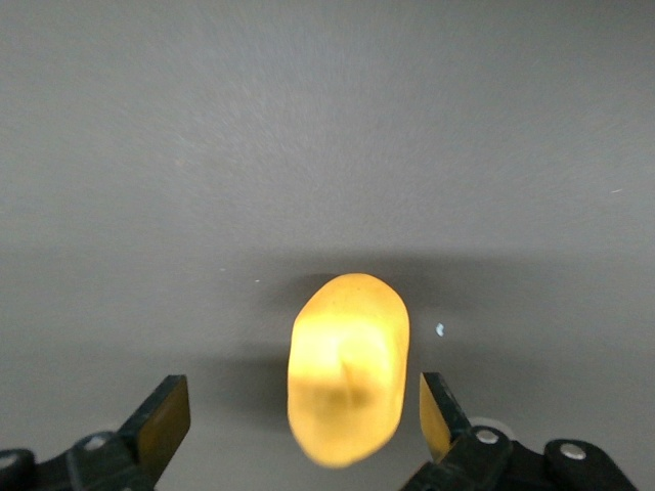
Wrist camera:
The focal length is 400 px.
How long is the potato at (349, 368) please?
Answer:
Roughly 9.0 cm.
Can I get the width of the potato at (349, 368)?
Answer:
Roughly 5.4 cm.
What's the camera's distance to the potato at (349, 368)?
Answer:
Roughly 16.6 cm.
